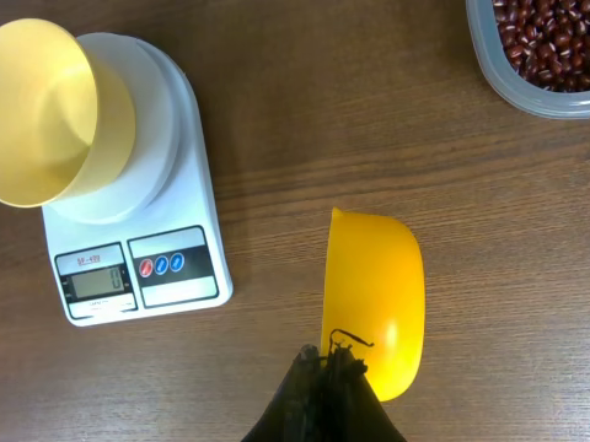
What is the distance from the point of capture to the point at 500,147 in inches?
9.83

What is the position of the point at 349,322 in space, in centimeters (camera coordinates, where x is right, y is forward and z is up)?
(1.5, 10.7, -2.7)

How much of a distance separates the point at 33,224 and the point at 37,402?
6.40 inches

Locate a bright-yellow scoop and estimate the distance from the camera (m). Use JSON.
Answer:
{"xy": [373, 295], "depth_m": 0.108}

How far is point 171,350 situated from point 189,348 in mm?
18

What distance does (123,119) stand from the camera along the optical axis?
27.4cm

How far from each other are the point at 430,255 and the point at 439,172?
0.057 metres

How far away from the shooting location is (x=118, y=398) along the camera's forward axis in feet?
1.157

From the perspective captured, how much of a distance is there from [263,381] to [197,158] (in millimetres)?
175

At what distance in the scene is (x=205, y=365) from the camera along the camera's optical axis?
0.324 m

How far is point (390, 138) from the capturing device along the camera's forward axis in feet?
0.899

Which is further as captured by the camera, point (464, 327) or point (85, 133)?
point (85, 133)

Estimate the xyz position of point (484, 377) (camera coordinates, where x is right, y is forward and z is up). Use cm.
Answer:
(12.6, 25.4, -10.4)

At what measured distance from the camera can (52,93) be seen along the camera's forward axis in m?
0.318

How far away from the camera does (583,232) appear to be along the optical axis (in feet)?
0.767

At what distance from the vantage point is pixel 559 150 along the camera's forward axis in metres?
0.238

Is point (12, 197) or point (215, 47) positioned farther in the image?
point (215, 47)

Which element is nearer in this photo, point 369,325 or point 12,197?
point 369,325

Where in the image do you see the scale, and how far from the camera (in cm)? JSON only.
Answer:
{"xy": [143, 263], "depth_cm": 31.9}
